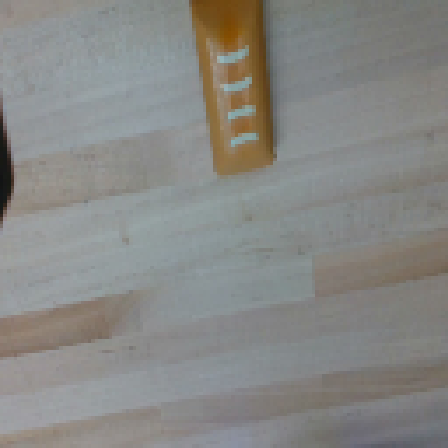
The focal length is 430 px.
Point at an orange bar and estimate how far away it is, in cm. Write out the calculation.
Pixel: (232, 92)
Endpoints: (203, 88), (266, 81)
Span in the image = √((266 − 203)² + (88 − 81)²) = 63 px
Actual span ≈ 4.4 cm
Distance = focal length × actual span ÷ span in the image = 430 × 4.4 ÷ 63 = 30.0 cm
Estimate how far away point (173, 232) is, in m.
0.366
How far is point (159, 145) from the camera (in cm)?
33.7
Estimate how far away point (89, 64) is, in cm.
31.4
